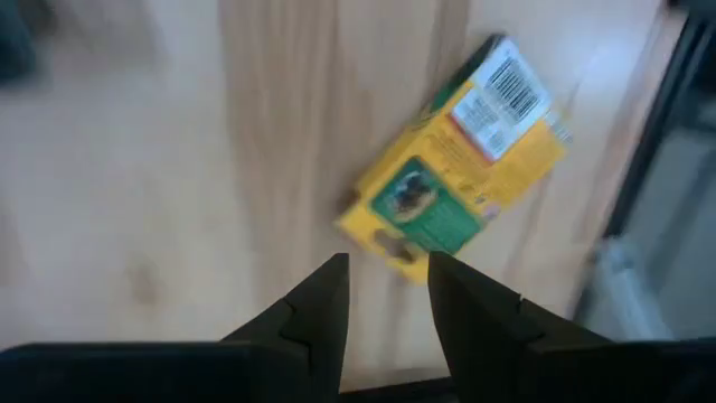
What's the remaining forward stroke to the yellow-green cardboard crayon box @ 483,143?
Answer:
8.0cm
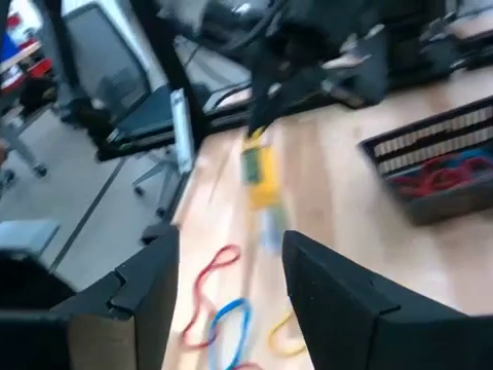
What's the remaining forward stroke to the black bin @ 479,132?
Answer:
26.6cm
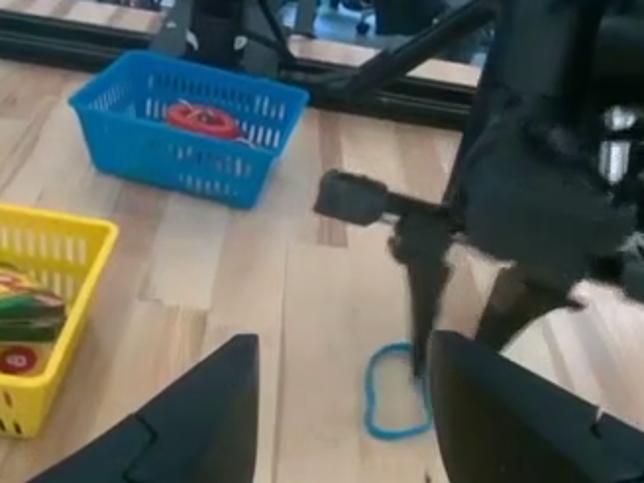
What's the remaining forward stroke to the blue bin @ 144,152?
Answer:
35.0cm
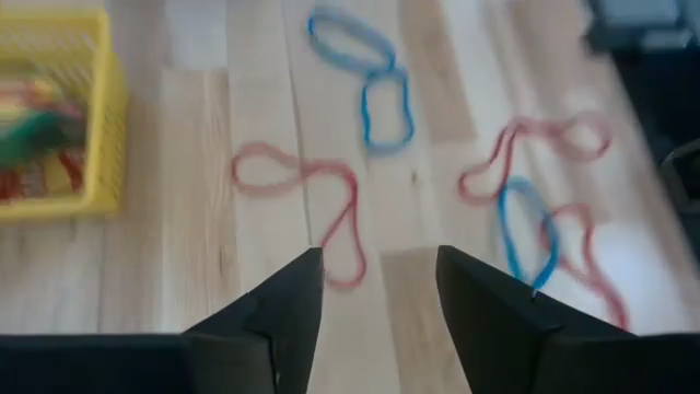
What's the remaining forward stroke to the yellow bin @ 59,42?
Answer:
12.0cm
